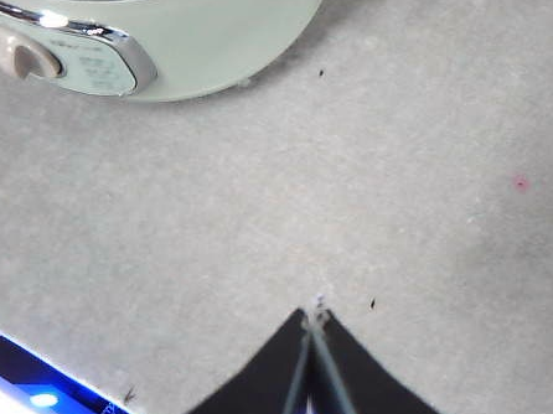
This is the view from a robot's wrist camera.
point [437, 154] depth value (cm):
39.0
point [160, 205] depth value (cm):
38.6
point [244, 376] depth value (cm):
9.3
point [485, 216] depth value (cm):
37.9
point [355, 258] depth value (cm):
37.6
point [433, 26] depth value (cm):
41.0
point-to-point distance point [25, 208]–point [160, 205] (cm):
8.8
